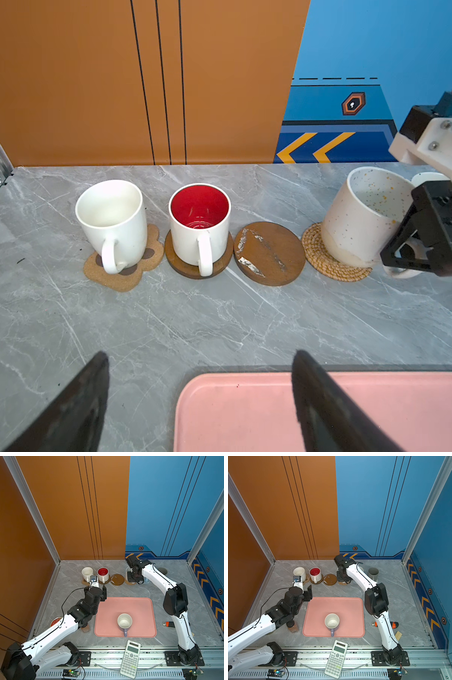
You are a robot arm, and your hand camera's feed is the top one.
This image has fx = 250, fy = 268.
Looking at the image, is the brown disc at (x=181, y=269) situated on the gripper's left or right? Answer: left
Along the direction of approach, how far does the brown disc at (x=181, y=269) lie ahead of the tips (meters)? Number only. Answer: 0.241
